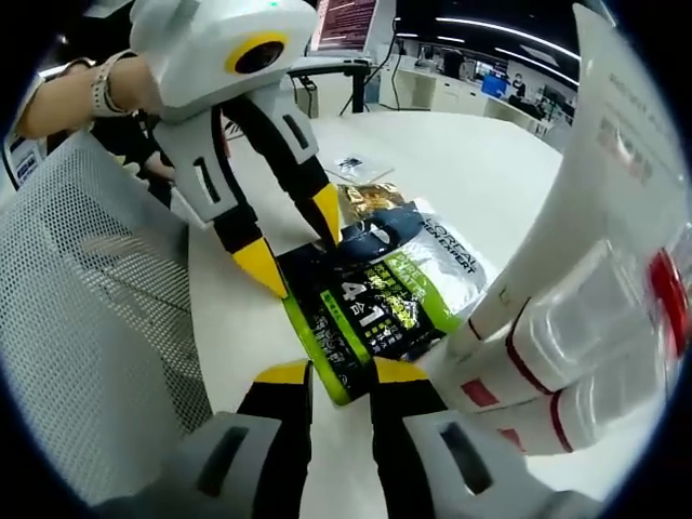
What's the camera's distance to the gold sachet at <372, 199>, in centimetres?

Approx. 21.7 cm.

Which is farther away in this picture, point <266, 316> or point <345, 431>?

Point <266, 316>.

What is the Euclidean distance between the gold sachet at <372, 199> and point <188, 163>, in centimetres?

Approx. 16.7 cm.

How far is point <269, 333> away from point <345, 431>, in centimetres?

Approx. 7.5 cm.

